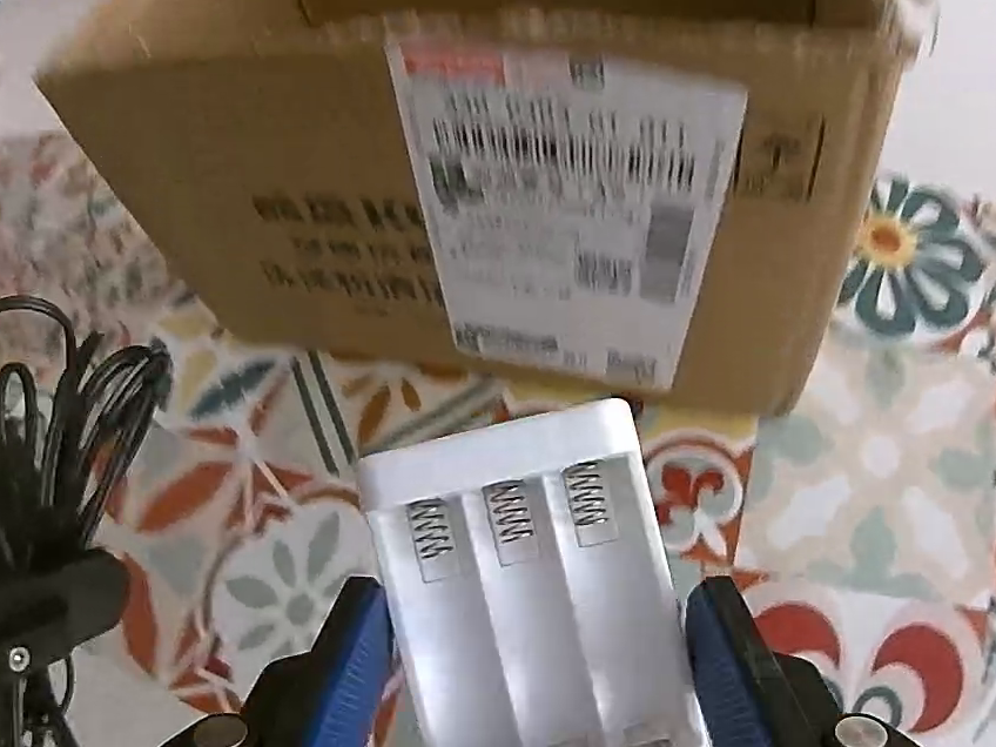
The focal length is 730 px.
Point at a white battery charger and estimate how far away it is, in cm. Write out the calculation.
Pixel: (530, 591)
Endpoints: (411, 693), (680, 627)
Apparent size = sqrt((680 - 411)**2 + (693 - 627)**2) = 277 px
True size ~ 4.5 cm
Distance = focal length * true size / apparent size = 730 * 4.5 / 277 = 11.9 cm
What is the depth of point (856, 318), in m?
0.26
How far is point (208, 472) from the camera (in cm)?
26.7
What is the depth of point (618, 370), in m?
0.24
